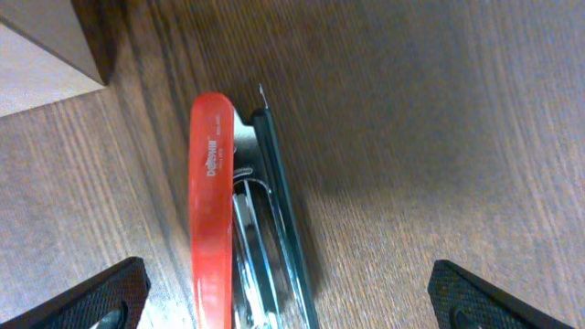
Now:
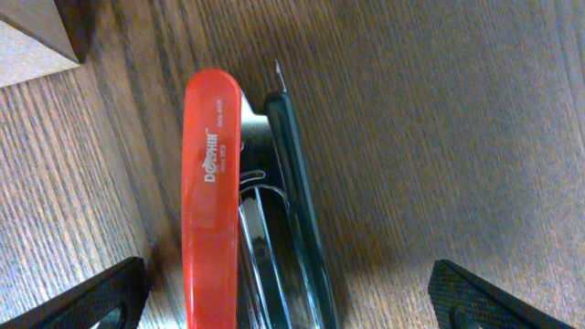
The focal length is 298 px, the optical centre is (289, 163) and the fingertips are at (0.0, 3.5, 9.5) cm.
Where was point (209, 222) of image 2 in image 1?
[211, 206]
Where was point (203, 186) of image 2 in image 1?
[205, 180]
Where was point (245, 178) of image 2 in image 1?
[237, 174]
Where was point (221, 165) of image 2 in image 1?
[219, 164]
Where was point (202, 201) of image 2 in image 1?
[205, 190]
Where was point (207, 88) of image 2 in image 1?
[208, 106]
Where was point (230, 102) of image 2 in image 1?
[226, 117]
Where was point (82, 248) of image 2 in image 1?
[107, 231]
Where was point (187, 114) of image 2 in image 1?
[193, 126]
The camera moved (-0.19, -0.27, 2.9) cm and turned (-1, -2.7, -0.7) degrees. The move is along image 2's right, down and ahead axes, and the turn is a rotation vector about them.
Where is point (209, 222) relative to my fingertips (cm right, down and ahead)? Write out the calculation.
In image 1: (211, 206)
Lens distortion: small
Without the rotation = (211, 206) rotated by (1, 2.7, 0.7) degrees = (226, 199)
Shift in y = 199 − 222 = -23 px
Pixels from centre = 199 − 163 = 36 px
Depth = (focal length × move down − pixels from centre × move ahead) / shift = (298 × (-0.27) − 36 × 2.9) / (-23) = (-80.46 − 104.4) / (-23) = -184.86 / (-23) = 8.0 cm
Right of the camera = (x − centre x) × depth / focal length = (209 − 289) × 8.0 / 298 = -2.1 cm
Down from the camera = (y − centre y) × depth / focal length = (222 − 163) × 8.0 / 298 = 1.6 cm
Offset = (right, down, depth) − fingertips = (-2.1, 1.6, 8.0) − (0.0, 3.5, 9.5) = (-2.1, -1.9, -1.5) cm
Between the fingers? no
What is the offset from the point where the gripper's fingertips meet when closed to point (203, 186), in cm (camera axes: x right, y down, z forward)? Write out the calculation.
In image 1: (205, 180)
Lens distortion: small
Without the rotation = (205, 180) rotated by (1, 2.7, 0.7) degrees = (220, 174)
Shift in x = 220 − 203 = 17 px
Pixels from centre = 220 − 289 = -69 px
Depth = (focal length × move right − pixels from centre × move ahead) / shift = (298 × (-0.19) − (-69) × 2.9) / 17 = (-56.62 − (-200.1)) / 17 = 143.48 / 17 = 8.4 cm
Right of the camera = (x − centre x) × depth / focal length = (203 − 289) × 8.4 / 298 = -2.4 cm
Down from the camera = (y − centre y) × depth / focal length = (186 − 163) × 8.4 / 298 = 0.6 cm
Offset = (right, down, depth) − fingertips = (-2.4, 0.6, 8.4) − (0.0, 3.5, 9.5) = (-2.4, -2.9, -1.1) cm
Between the fingers? no
